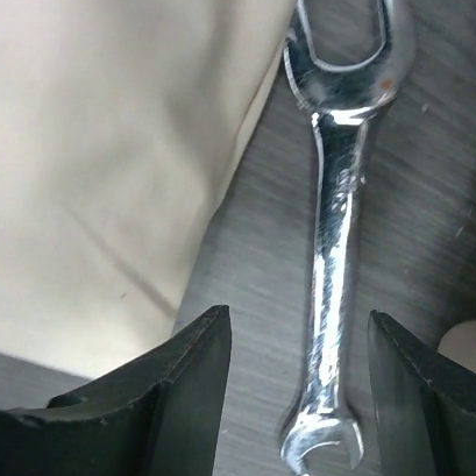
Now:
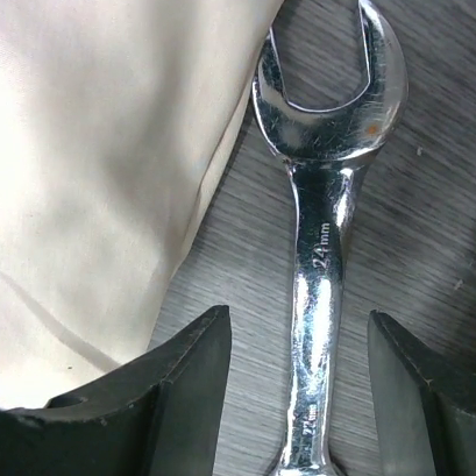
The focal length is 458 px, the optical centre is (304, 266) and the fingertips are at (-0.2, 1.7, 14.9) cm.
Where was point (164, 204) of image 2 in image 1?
[210, 146]
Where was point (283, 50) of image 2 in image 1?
[310, 17]
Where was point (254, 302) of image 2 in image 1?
[278, 249]
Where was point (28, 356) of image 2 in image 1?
[87, 283]
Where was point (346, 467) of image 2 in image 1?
[360, 414]
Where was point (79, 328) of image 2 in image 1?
[132, 259]
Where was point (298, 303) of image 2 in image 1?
[318, 250]
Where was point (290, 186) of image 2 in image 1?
[313, 139]
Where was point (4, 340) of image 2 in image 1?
[67, 267]
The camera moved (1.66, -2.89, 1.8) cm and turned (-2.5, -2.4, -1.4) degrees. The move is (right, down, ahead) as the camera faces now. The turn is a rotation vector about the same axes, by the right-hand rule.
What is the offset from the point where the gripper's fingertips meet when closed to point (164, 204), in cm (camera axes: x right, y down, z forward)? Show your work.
Same point in image 1: (210, 146)
Lens distortion: small
Without the rotation = (210, 146) rotated by (2.5, 2.4, 1.4) degrees = (232, 123)
Disparity in y = 123 − 204 = -81 px
Pixels from centre = 123 − 266 = -143 px
Depth = (focal length × move down − pixels from centre × move ahead) ÷ disparity = (458 × (-2.89) − (-143) × 1.8) ÷ (-81) = (-1323.62 − (-257.4)) ÷ (-81) = -1066.22 ÷ (-81) = 13.2 cm
Right of the camera = (x − centre x) × depth ÷ focal length = (164 − 304) × 13.2 ÷ 458 = -4.0 cm
Down from the camera = (y − centre y) × depth ÷ focal length = (204 − 266) × 13.2 ÷ 458 = -1.8 cm
Offset = (right, down, depth) − fingertips = (-4.0, -1.8, 13.2) − (-0.2, 1.7, 14.9) = (-3.8, -3.5, -1.7) cm
Between the fingers? no
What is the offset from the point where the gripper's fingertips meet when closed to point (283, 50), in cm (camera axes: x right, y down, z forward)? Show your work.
Same point in image 1: (310, 17)
Lens distortion: small
Without the rotation = (310, 17) rotated by (2.5, 2.4, 1.4) degrees = (336, -10)
Disparity in y = -10 − 50 = -60 px
Pixels from centre = -10 − 266 = -276 px
Depth = (focal length × move down − pixels from centre × move ahead) ÷ disparity = (458 × (-2.89) − (-276) × 1.8) ÷ (-60) = (-1323.62 − (-496.8)) ÷ (-60) = -826.82 ÷ (-60) = 13.8 cm
Right of the camera = (x − centre x) × depth ÷ focal length = (283 − 304) × 13.8 ÷ 458 = -0.6 cm
Down from the camera = (y − centre y) × depth ÷ focal length = (50 − 266) × 13.8 ÷ 458 = -6.5 cm
Offset = (right, down, depth) − fingertips = (-0.6, -6.5, 13.8) − (-0.2, 1.7, 14.9) = (-0.4, -8.2, -1.1) cm
Between the fingers? no
